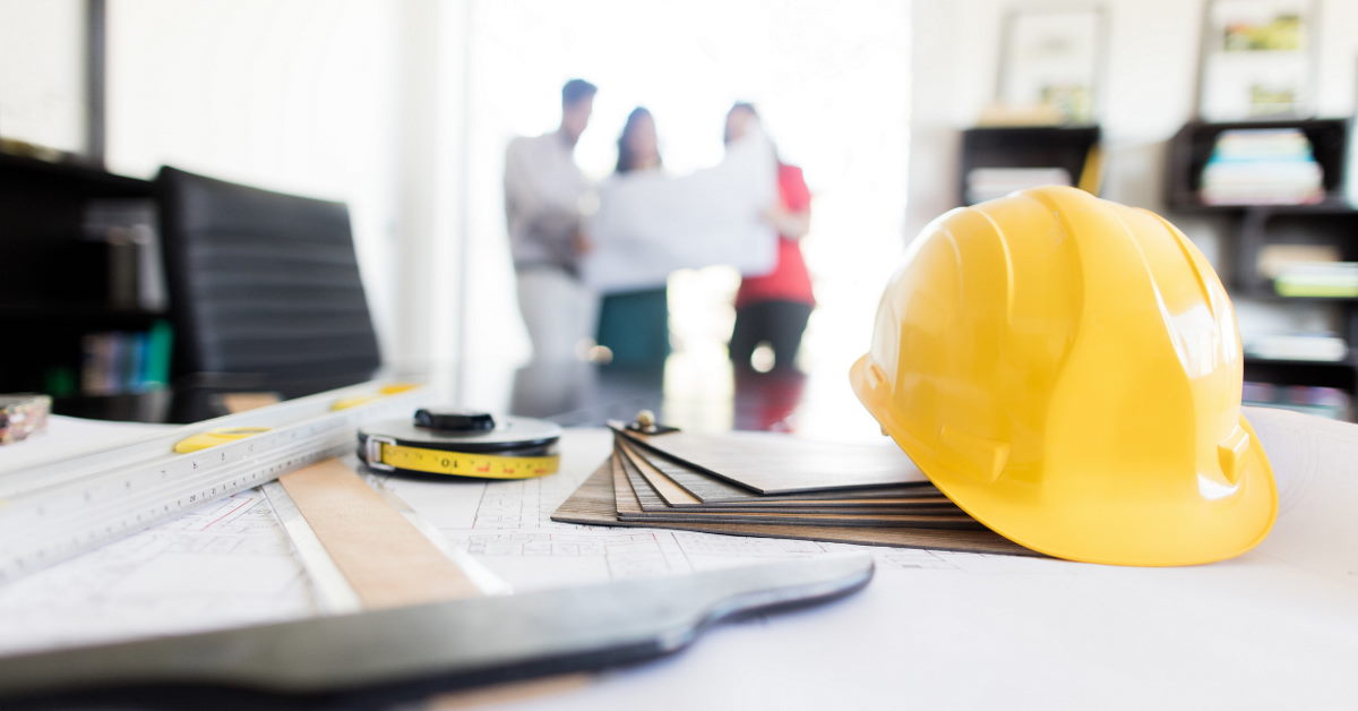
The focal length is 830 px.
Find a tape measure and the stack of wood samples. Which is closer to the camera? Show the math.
Tape measure: pixel (462, 445), depth: about 55.9 cm
Stack of wood samples: pixel (772, 493), depth: about 48.2 cm
Compare the depths: 48.2 < 55.9
Answer: stack of wood samples
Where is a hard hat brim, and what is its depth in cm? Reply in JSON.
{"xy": [1094, 512], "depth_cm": 46.3}
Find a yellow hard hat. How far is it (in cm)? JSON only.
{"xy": [1071, 383], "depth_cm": 46.0}
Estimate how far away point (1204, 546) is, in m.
0.459
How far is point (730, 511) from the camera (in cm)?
47.9
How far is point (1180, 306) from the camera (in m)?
0.464
